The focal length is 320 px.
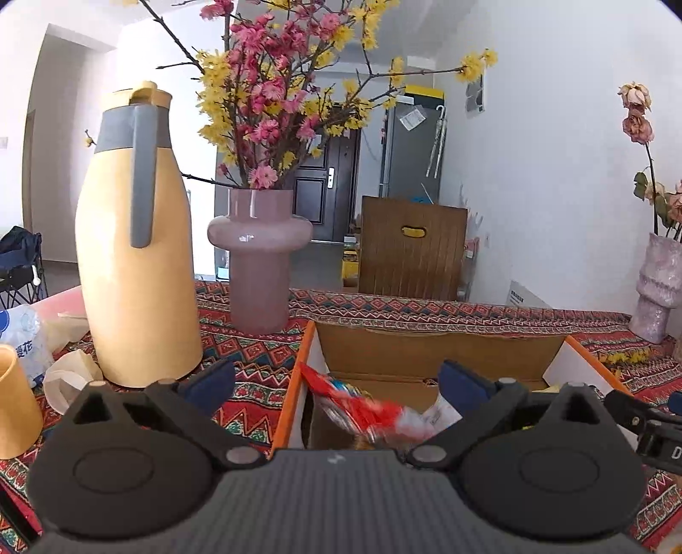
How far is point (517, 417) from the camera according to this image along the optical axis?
79 millimetres

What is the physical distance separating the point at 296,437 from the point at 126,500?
0.557 ft

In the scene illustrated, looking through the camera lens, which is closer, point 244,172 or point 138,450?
point 138,450

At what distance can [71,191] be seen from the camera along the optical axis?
2.410 m

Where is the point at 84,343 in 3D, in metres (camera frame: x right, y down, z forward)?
(-0.355, 0.083, 0.336)

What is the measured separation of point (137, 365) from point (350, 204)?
14.655 feet

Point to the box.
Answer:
(438,353)

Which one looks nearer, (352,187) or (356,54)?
(356,54)

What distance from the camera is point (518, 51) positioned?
1185 millimetres

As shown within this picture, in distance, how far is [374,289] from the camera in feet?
3.854

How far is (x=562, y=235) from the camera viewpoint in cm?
104.9

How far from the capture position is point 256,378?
0.335m

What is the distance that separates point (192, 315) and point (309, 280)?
2.744 meters

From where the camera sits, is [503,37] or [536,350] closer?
[536,350]

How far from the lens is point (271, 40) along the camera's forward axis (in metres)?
0.255

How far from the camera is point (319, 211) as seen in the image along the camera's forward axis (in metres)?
4.604

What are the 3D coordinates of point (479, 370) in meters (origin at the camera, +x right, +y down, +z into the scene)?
(0.169, 0.103, 0.343)

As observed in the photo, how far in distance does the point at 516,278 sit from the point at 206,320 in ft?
4.777
